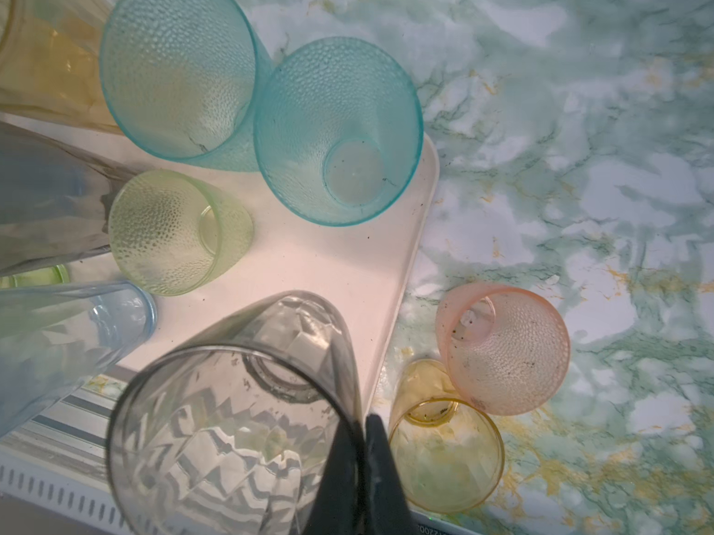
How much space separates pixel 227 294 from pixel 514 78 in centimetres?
29.2

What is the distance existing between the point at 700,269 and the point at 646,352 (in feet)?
0.245

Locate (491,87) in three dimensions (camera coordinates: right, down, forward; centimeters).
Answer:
(10.8, -13.5, 25.0)

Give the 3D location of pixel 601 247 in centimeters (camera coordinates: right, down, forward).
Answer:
(19.9, -1.6, 26.1)

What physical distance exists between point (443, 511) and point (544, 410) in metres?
0.133

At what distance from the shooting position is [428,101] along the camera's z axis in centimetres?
25.3

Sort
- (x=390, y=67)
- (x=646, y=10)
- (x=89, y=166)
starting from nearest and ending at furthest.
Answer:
(x=390, y=67) < (x=89, y=166) < (x=646, y=10)

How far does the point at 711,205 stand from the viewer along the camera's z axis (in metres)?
0.254

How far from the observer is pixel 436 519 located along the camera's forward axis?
0.289 m

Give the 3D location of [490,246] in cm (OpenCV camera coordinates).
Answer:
(11.1, -1.6, 26.3)

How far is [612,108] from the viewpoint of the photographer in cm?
24.9

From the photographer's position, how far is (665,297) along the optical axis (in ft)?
0.863

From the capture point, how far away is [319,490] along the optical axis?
67mm

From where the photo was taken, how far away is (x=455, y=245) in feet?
0.867

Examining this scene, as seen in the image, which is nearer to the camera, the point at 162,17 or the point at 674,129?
the point at 162,17

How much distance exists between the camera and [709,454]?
27.6 cm

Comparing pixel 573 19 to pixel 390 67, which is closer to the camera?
pixel 390 67

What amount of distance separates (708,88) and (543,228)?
0.157 metres

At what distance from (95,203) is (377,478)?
0.230m

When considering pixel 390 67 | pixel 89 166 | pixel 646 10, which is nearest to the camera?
pixel 390 67

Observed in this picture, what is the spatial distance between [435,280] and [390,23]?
19.9cm

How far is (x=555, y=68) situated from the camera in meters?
0.247

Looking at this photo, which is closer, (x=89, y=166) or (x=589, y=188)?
(x=89, y=166)
